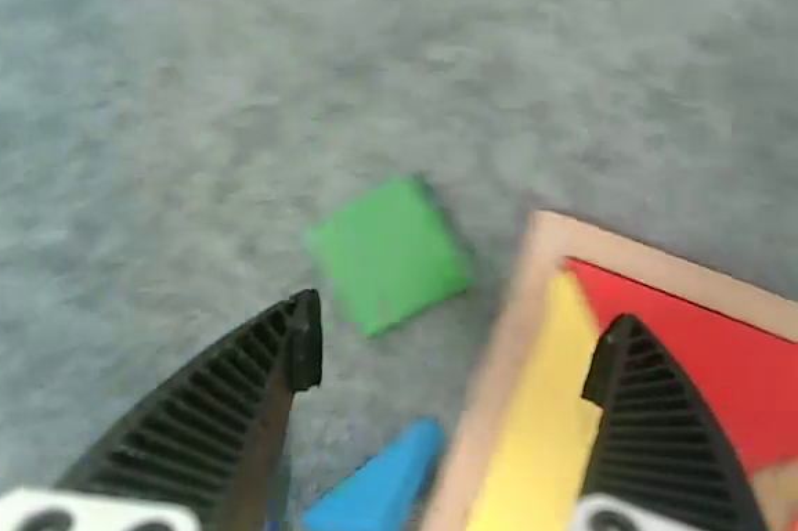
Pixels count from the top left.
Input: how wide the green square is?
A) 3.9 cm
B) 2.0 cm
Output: A
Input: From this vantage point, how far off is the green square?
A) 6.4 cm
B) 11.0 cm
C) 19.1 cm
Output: C
